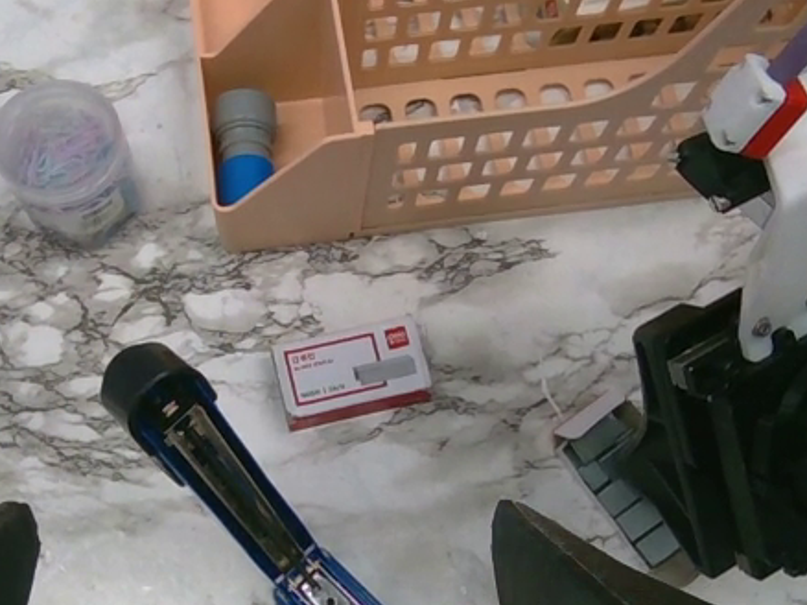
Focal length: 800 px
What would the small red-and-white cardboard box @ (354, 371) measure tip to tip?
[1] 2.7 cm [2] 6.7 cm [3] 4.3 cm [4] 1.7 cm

[2]

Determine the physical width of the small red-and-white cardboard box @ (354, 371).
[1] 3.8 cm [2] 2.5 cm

[1]

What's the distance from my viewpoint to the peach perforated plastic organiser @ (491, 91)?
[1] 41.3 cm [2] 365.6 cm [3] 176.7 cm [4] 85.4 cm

[1]

